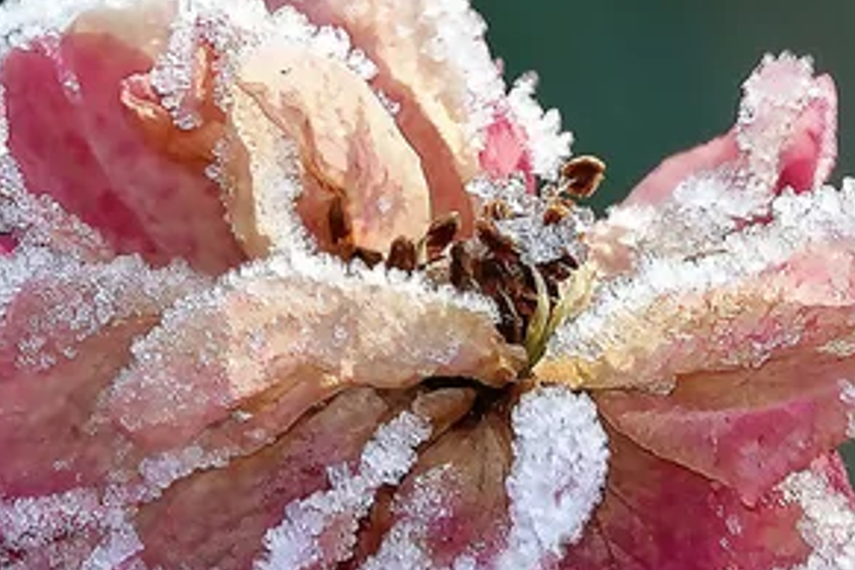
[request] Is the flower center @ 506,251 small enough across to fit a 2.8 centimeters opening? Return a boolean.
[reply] True
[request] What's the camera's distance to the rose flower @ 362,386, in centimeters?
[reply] 12.8
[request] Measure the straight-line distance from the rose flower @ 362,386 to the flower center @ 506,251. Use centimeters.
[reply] 1.1
